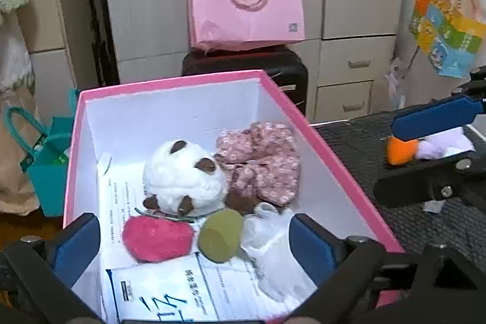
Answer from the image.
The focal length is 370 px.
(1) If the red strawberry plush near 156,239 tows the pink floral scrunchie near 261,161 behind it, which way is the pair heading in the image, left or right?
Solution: left
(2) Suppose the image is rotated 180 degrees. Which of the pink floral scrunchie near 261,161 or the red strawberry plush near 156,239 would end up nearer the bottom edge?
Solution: the pink floral scrunchie
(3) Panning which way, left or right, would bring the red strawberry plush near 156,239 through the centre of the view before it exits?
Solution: left
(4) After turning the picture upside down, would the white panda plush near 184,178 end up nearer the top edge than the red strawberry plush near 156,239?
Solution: no
